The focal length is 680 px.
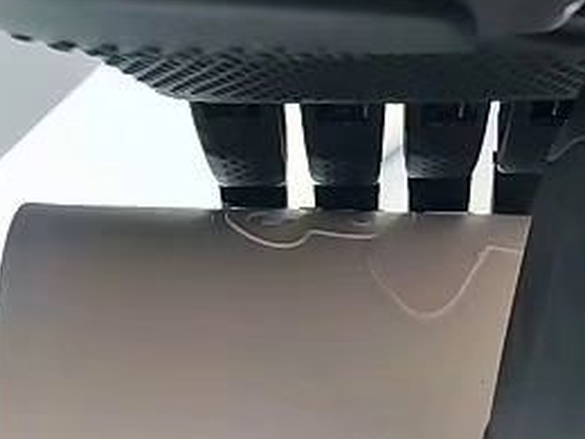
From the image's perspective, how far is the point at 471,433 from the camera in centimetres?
12.0

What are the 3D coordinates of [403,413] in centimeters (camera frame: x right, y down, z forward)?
(2.0, 3.5, 12.2)

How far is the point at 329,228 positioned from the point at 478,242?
3.0 centimetres

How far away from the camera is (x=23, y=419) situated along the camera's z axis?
0.133 metres

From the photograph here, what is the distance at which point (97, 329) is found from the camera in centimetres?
13.5

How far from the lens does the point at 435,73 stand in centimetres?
8.9

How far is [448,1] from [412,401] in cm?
8.2

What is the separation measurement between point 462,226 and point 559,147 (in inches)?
2.78

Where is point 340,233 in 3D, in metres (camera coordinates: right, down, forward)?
(0.010, 0.003, 0.138)

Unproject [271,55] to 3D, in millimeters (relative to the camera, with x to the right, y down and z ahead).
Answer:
(-2, -19, 80)

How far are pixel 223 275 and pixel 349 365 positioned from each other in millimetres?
30

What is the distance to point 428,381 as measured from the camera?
12.3cm

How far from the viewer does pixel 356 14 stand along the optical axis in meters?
0.064

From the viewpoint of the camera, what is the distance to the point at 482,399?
0.398 ft

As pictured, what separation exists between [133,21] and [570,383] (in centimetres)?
5.8

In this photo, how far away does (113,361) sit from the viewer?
13.4 centimetres

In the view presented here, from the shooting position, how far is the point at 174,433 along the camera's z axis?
130mm
